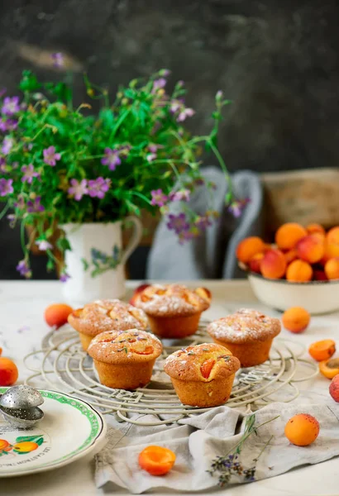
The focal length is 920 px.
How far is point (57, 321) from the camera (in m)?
1.25
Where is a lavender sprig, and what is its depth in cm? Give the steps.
Location: (233, 456)
Edges: (218, 484), (278, 415)
Size in pixels = sqrt((278 - 218)^2 + (484 - 415)^2) = 91 px
Physical size: about 8.4 cm
Distance = focal length * physical size / size in pixels = 920 * 8.4 / 91 = 84.9 cm
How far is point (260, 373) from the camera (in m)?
1.06
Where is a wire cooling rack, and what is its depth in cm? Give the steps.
Location: (161, 393)
Edges: (30, 375), (310, 378)
Size in pixels = sqrt((310 - 30)^2 + (378 - 375)^2) = 280 px
Physical size: about 31.6 cm
Distance = focal length * physical size / size in pixels = 920 * 31.6 / 280 = 103.8 cm
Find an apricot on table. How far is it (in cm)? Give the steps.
Location: (156, 460)
Edges: (139, 459), (174, 460)
Size in pixels = sqrt((174 - 139)^2 + (460 - 459)^2) = 35 px
Physical size: about 3.3 cm
Distance = focal length * physical size / size in pixels = 920 * 3.3 / 35 = 86.7 cm
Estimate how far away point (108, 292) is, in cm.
135.8
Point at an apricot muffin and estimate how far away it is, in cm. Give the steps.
Location: (105, 319)
Edges: (69, 323), (144, 313)
Size in pixels = sqrt((144 - 69)^2 + (323 - 313)^2) = 76 px
Physical size: about 9.1 cm
Distance = focal length * physical size / size in pixels = 920 * 9.1 / 76 = 110.2 cm
